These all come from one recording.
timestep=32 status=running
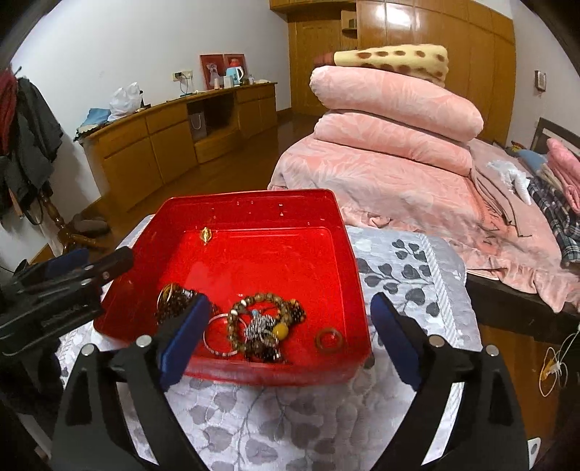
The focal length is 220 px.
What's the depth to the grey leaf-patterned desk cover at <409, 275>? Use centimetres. around 25.9 cm
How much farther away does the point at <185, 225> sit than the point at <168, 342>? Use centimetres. around 26.2 cm
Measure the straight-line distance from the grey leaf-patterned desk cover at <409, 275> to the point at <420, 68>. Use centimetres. around 75.2 cm
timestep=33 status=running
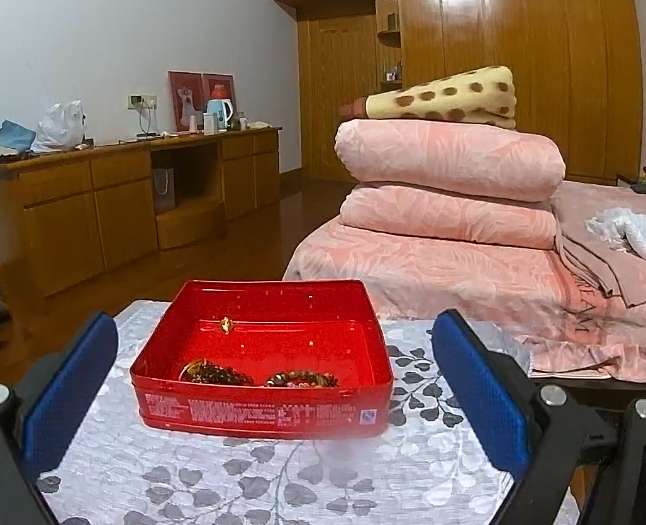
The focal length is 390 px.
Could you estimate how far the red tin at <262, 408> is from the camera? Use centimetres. around 33.1 cm
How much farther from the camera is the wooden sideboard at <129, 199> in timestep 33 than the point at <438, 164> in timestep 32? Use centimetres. 109.6 cm
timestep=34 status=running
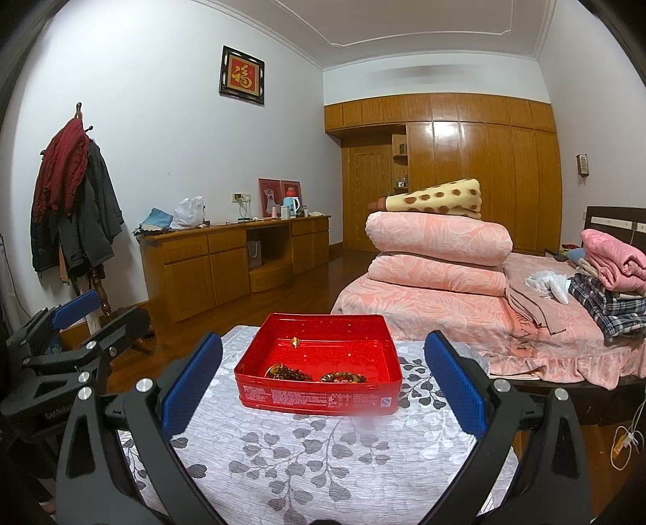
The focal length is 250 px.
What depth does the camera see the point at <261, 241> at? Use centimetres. around 239.3 cm
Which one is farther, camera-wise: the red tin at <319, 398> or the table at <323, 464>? the red tin
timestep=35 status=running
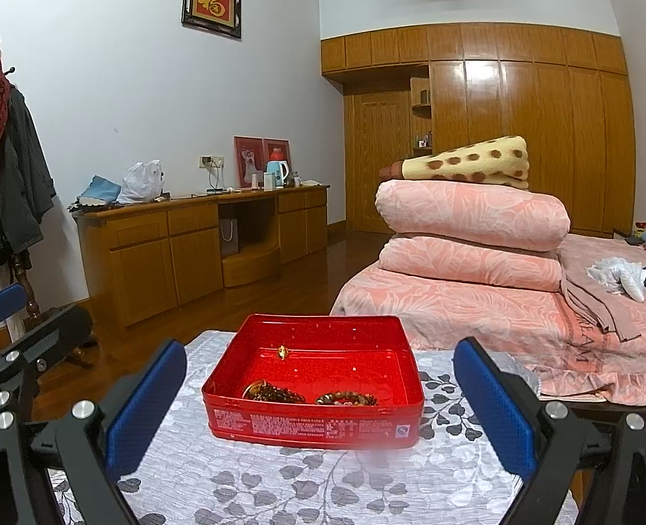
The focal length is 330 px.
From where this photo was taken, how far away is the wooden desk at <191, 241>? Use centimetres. around 180.6 cm
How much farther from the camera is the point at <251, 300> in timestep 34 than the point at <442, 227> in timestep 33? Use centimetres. 97.5 cm
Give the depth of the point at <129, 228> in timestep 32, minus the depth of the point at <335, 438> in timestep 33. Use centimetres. 82.2 cm
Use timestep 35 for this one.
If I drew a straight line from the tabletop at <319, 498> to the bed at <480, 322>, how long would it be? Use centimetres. around 65.5 cm
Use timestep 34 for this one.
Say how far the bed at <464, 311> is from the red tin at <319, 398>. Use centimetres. around 69.4 cm
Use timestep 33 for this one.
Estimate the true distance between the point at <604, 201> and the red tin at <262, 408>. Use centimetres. around 177.8 cm
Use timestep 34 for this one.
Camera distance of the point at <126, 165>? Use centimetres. around 131.5 cm
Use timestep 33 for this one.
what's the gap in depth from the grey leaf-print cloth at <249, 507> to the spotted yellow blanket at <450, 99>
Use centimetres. around 67.3 cm
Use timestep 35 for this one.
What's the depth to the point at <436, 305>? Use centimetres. around 86.4 cm
